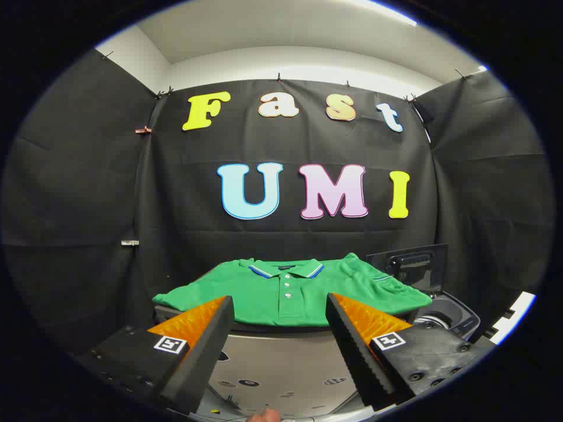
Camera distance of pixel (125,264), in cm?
74.2 cm

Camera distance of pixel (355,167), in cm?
98.9 cm

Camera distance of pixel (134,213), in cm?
85.4 cm

